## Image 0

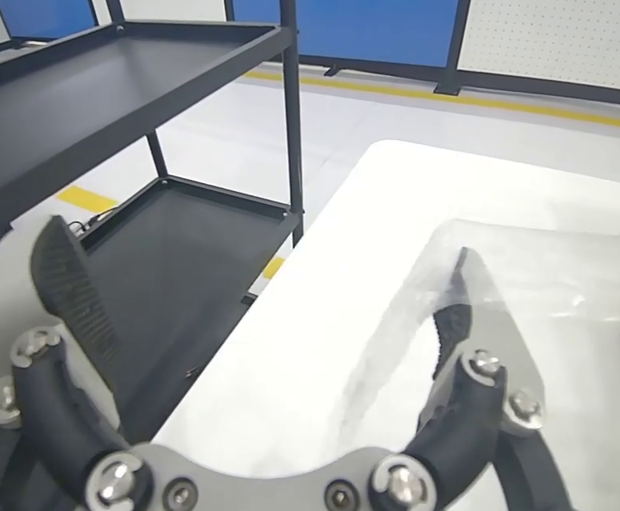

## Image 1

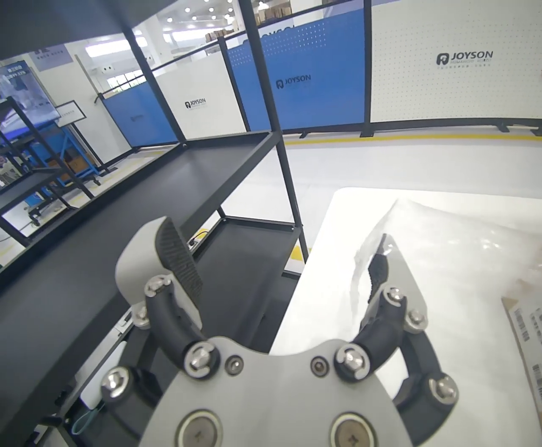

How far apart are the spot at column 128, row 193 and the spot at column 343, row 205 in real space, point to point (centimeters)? 52.5
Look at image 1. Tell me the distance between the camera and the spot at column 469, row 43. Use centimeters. 132.3
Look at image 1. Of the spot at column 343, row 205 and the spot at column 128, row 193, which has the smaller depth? spot at column 343, row 205
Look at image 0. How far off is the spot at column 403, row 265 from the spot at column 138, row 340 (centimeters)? 43.4
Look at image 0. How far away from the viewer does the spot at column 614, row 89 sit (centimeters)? 193.7
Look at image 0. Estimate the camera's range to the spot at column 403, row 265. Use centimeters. 34.1
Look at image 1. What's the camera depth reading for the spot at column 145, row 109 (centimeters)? 300.6
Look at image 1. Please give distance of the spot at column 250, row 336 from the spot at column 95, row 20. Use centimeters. 76.1
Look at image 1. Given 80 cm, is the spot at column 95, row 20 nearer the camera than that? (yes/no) yes
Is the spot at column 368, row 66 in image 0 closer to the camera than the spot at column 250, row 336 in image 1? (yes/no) no
